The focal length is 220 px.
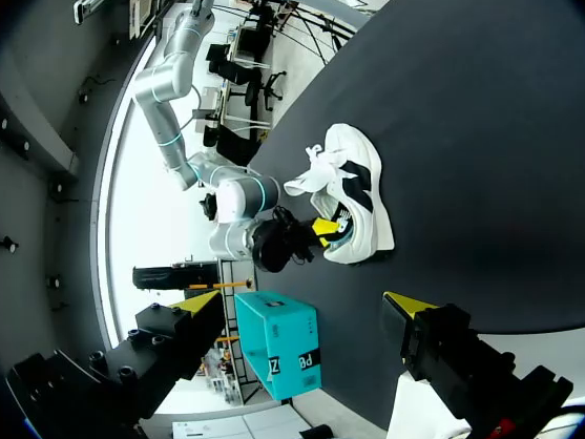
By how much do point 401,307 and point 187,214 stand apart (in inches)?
134.07

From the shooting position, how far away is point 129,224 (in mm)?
2686

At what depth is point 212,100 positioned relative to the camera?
3445 mm

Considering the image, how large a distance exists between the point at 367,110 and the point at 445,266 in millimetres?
341

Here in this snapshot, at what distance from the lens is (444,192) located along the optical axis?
0.27 metres

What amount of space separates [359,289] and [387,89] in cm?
41.7

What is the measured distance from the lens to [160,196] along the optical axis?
2.92 m

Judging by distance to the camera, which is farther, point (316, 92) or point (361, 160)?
point (316, 92)

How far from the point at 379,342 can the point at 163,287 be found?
7.765 feet

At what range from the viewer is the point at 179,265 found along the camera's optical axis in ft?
8.69

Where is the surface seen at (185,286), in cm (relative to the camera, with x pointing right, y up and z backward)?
(-125.0, -77.9, -229.0)

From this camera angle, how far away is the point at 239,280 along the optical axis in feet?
10.76

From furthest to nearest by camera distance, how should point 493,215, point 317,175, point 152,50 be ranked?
point 152,50 > point 317,175 > point 493,215

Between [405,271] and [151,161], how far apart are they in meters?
3.68

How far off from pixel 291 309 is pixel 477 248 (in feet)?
1.66

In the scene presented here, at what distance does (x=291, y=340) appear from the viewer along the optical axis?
0.54 m

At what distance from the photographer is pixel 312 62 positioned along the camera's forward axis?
6.785 feet

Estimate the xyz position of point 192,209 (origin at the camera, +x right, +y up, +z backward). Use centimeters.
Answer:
(-151.1, 14.2, -311.8)

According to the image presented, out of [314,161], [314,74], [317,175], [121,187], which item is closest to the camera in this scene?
[317,175]

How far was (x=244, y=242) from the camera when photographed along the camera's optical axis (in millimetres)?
481

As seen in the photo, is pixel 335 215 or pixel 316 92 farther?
pixel 316 92

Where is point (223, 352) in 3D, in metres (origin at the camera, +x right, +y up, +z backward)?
(-1.001, -1.885, -2.635)

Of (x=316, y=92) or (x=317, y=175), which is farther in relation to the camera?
(x=316, y=92)
